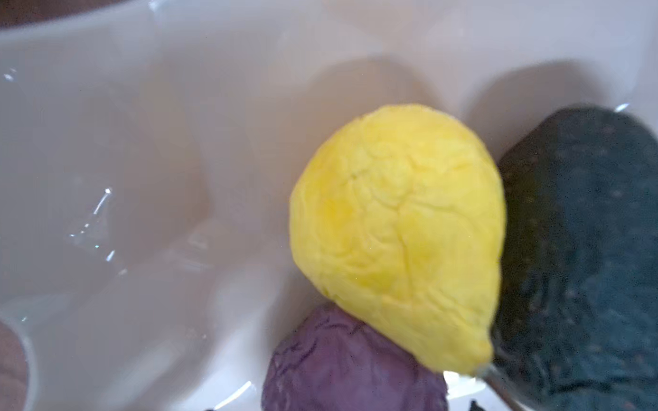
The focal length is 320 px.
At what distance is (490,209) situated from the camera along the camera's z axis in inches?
2.80

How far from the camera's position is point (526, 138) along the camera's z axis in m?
0.081

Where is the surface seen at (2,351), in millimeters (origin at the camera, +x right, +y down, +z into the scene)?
(-132, 56, 132)

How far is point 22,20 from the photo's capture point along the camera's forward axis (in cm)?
11.1

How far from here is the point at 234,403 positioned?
0.123 m

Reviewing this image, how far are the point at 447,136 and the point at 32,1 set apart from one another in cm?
13.2

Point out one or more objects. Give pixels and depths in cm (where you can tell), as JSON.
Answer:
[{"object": "bowl", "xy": [93, 142]}, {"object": "black avocado", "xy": [601, 280], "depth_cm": 6.8}, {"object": "yellow fruit", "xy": [393, 236]}]

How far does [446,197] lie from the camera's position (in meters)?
0.069

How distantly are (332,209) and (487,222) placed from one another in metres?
0.036

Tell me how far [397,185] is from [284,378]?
0.059m

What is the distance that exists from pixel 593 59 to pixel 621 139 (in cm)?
2.4

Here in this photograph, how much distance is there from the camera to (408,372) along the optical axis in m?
0.078

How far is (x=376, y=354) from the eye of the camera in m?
0.079

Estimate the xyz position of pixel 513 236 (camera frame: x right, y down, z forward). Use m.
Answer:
(0.046, 0.007, 0.077)

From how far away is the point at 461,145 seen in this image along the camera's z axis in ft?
0.234
